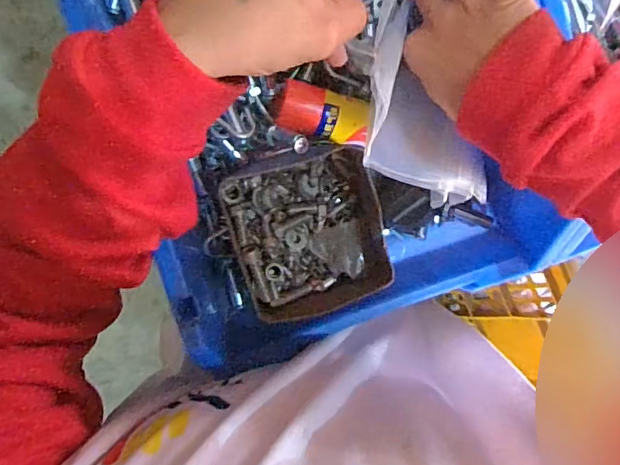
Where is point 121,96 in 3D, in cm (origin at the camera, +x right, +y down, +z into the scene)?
(-8.8, -6.3, 24.2)

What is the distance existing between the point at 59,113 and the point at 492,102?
0.798 ft

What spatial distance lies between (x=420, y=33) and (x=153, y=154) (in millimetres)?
201

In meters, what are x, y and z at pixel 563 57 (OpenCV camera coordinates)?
(0.150, -0.104, 0.307)

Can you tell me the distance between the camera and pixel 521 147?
31.1 cm

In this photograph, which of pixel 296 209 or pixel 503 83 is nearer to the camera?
pixel 503 83

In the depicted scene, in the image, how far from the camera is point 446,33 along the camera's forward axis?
0.34 metres

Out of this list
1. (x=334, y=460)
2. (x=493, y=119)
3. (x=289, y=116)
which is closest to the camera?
(x=334, y=460)

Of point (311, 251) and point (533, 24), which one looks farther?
point (311, 251)

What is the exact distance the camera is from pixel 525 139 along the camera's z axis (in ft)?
1.01

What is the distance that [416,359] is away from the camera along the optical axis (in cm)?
48.8

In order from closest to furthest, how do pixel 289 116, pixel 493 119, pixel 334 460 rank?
pixel 334 460
pixel 493 119
pixel 289 116

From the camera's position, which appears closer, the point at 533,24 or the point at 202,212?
the point at 533,24

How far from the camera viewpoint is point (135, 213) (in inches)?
11.19

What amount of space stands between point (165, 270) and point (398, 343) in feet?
0.88

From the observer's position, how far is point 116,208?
0.28 m

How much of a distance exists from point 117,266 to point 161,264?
31mm

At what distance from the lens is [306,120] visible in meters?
0.41

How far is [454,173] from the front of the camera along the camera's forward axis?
382mm

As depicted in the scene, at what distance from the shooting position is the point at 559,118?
0.970 ft

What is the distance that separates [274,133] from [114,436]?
24.0 centimetres

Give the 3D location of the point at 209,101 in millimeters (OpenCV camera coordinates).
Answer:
(-54, -70, 278)

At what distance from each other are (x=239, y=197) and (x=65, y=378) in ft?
0.58
